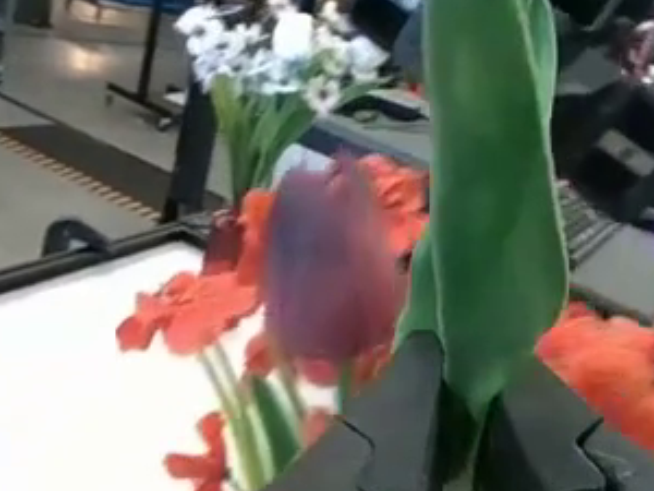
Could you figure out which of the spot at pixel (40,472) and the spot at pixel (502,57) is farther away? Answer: spot at pixel (40,472)
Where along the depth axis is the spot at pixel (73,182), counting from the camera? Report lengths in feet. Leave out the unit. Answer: 10.8
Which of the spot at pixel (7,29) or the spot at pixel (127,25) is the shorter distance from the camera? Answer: spot at pixel (7,29)
